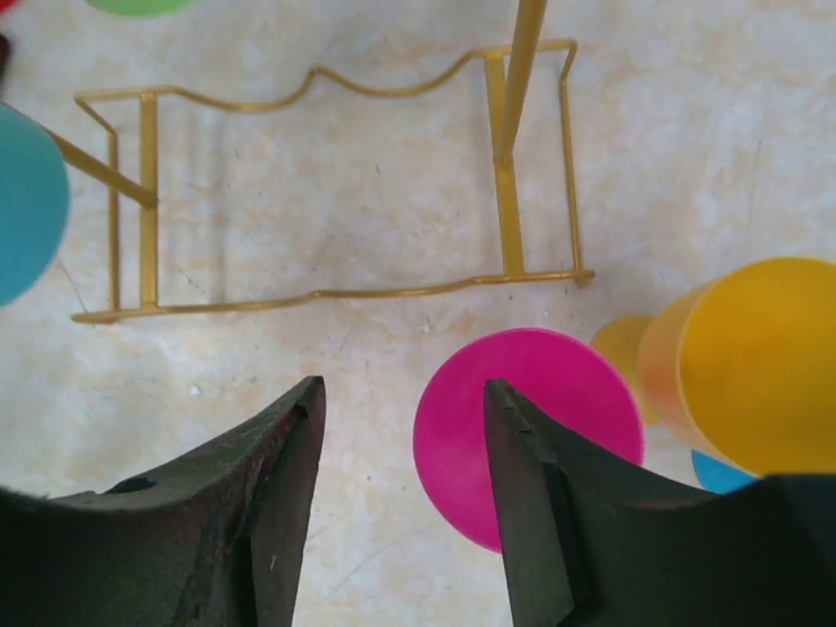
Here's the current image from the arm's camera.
Gripper needs to go left or right to reach the yellow bowl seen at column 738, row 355?

right

How far off is the yellow bowl from whoever took this picture? Use centimeters. Digits only.

25.4

